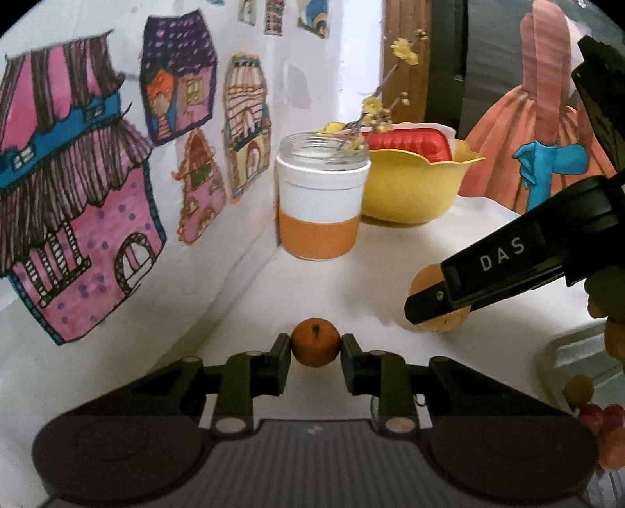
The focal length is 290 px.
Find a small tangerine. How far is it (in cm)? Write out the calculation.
Pixel: (316, 342)
Opposite edges: (304, 320), (326, 364)
Span in pixels = √((326 − 304)² + (364 − 320)²) = 49 px
Physical span ≈ 2.8 cm
Depth = focal length × physical span ÷ span in pixels = 290 × 2.8 ÷ 49 = 16.6 cm
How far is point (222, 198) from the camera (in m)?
0.167
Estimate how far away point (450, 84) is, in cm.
50.8
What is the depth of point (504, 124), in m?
0.518
